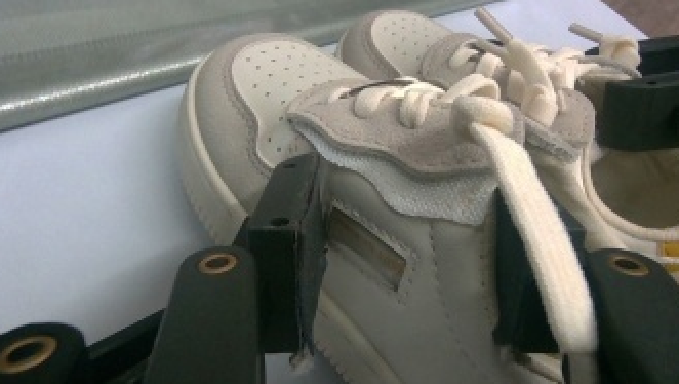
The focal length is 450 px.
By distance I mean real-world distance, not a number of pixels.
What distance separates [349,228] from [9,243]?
96mm

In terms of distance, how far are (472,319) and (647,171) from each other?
0.347ft

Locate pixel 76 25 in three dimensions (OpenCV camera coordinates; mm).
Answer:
(-102, -65, 173)

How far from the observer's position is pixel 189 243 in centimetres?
14.1

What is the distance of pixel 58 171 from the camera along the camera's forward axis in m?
0.141

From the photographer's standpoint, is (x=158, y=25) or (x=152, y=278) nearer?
(x=152, y=278)

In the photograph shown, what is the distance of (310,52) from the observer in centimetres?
14.9

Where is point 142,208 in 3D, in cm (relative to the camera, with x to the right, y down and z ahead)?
(-6.2, 0.5, 14.2)

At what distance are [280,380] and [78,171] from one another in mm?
90

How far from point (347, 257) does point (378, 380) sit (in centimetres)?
2.7

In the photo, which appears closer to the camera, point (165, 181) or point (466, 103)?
point (466, 103)

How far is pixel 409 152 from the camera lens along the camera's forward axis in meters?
0.091

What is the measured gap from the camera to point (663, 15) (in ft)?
3.324

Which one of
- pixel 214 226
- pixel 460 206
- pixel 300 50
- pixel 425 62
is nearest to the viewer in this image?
pixel 460 206

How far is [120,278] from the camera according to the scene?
0.420 ft

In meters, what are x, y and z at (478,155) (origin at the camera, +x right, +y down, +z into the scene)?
(0.027, -0.007, 0.085)

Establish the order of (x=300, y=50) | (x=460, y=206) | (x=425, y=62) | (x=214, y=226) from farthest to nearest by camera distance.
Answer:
(x=425, y=62) → (x=300, y=50) → (x=214, y=226) → (x=460, y=206)

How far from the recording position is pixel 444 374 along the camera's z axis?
0.285ft

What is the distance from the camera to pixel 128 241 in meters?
0.135

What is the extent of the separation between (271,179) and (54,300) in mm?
73

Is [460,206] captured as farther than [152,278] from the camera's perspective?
No

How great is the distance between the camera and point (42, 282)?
121 mm
